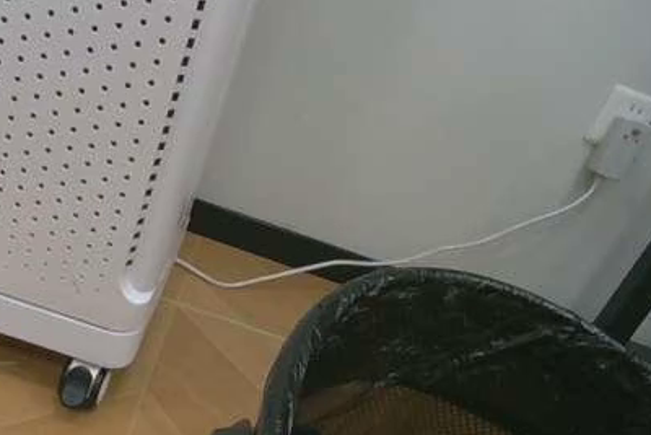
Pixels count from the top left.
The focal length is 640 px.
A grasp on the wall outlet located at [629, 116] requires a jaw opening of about 7.3 cm.
